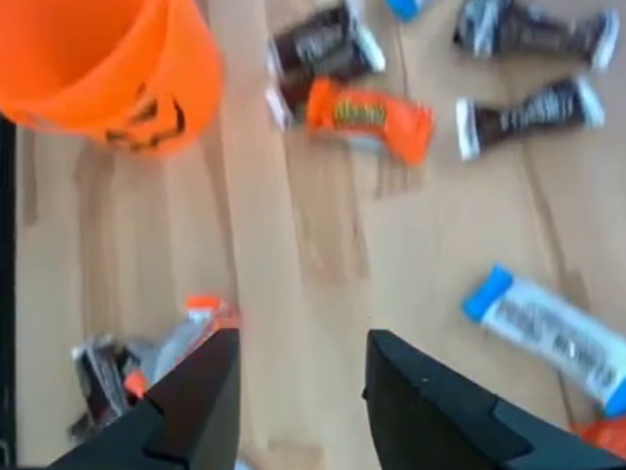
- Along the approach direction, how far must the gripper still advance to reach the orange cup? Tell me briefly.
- I'd say 344 mm.
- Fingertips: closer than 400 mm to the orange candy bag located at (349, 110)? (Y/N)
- Y
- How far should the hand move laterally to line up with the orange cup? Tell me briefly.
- 148 mm left, roughly.
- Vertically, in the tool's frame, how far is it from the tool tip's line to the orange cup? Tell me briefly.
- Moving 68 mm up aligns it.
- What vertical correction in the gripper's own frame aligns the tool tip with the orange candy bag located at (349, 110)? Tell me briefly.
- Move the gripper 33 mm up.
